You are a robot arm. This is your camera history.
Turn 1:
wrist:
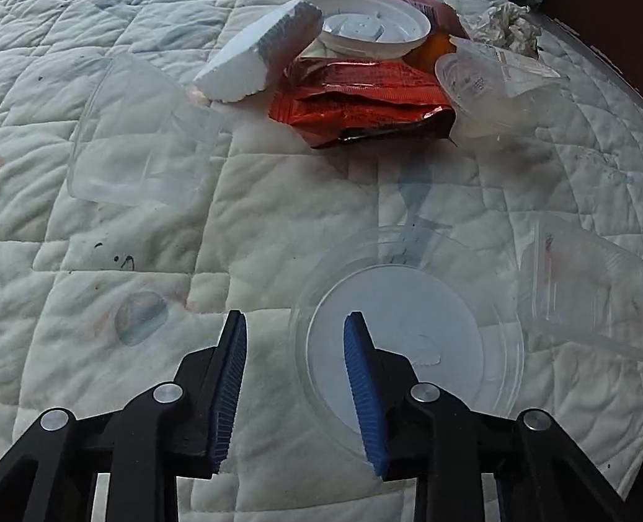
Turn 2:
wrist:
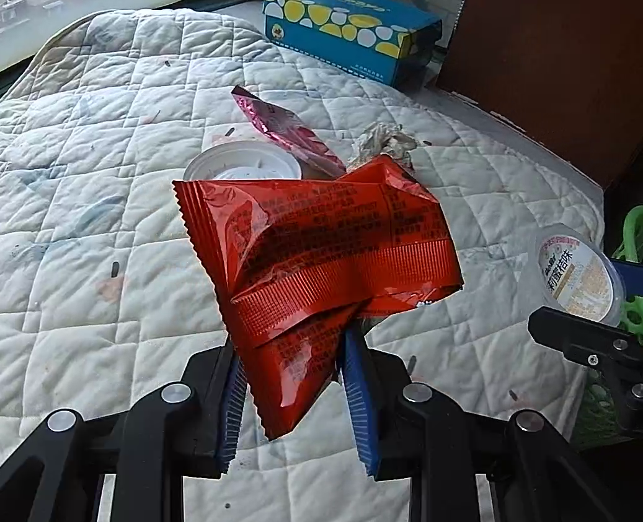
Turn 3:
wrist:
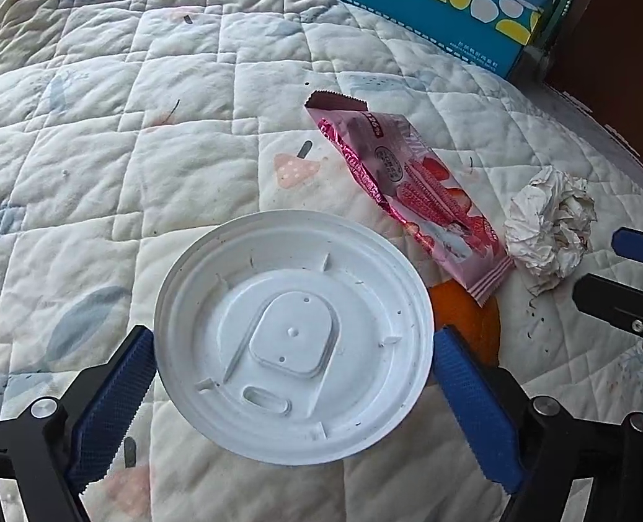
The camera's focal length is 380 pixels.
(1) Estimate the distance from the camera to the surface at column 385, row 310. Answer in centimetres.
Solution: I'd say 13.3 cm.
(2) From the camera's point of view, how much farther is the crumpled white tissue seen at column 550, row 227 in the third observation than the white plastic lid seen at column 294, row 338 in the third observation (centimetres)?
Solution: About 4.4 cm.
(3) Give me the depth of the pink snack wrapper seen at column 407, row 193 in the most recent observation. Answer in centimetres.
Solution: 18.1 cm, roughly.
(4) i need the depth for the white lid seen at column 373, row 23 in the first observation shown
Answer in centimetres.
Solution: It's roughly 23.7 cm from the lens.
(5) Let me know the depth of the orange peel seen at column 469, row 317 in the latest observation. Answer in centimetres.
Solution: It's 15.9 cm away.
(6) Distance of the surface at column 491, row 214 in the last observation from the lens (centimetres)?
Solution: Roughly 21.9 cm.
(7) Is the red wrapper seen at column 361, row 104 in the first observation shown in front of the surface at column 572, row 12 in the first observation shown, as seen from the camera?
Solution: Yes
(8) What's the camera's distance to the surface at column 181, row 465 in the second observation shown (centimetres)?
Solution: Roughly 6.7 cm.
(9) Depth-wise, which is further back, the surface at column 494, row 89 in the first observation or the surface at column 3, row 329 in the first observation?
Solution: The surface at column 494, row 89 in the first observation.
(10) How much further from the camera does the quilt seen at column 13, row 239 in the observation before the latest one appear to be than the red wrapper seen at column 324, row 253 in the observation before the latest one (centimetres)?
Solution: I'd say 12.0 cm.
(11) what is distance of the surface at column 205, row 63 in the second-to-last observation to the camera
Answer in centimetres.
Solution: I'd estimate 43.0 cm.
